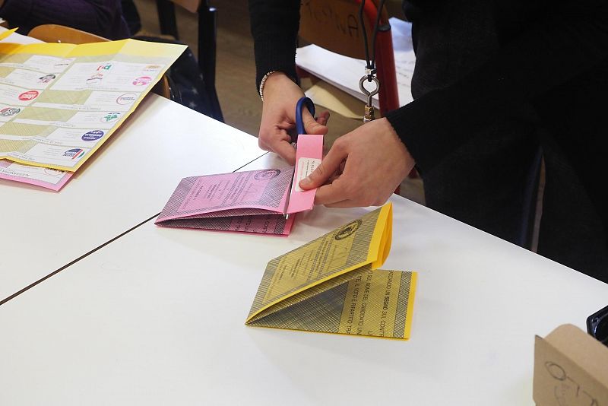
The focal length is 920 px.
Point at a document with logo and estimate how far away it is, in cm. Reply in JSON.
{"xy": [338, 285], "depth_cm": 103.5}
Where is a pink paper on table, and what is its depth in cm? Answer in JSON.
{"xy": [245, 197], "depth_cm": 117.2}
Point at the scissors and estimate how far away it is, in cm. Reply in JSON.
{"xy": [299, 131], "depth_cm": 122.7}
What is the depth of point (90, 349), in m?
1.026
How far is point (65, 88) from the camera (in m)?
1.483
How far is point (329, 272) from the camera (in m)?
1.002
